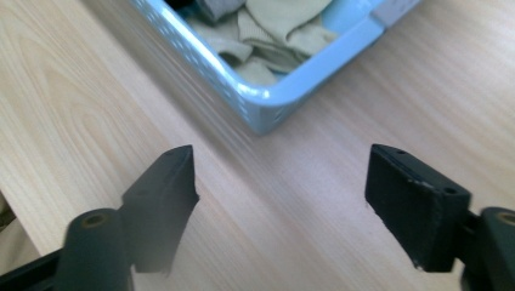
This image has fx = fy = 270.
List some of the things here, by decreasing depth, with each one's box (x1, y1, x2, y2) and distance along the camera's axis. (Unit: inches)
- gray cloth: [245, 0, 332, 55], 7.2 in
- beige cloth: [186, 0, 336, 85], 7.1 in
- blue plastic basket: [131, 0, 420, 135], 4.4 in

